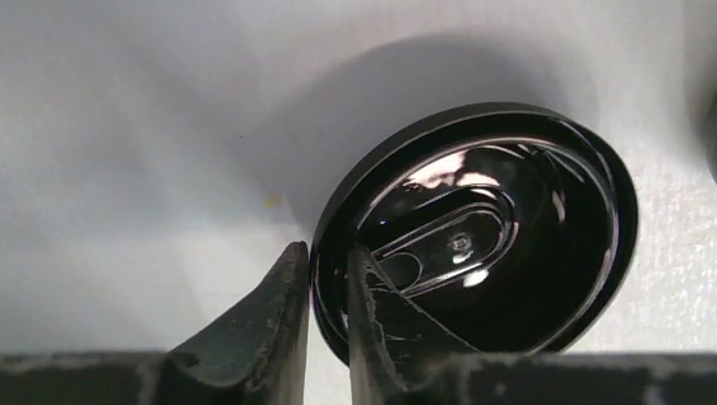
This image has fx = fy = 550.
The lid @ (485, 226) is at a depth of 15.9 cm.
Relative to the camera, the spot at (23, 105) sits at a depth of 13.1 cm.
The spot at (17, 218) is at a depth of 14.6 cm.
